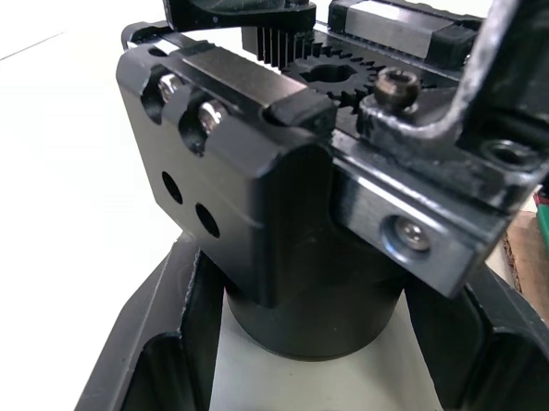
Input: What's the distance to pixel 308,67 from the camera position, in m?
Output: 0.063
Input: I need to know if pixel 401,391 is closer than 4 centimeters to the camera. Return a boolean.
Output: false
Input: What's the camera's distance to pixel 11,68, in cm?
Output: 20.4
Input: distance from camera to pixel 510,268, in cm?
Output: 10.8
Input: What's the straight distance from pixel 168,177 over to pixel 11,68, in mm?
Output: 206
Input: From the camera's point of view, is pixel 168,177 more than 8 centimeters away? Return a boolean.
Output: false
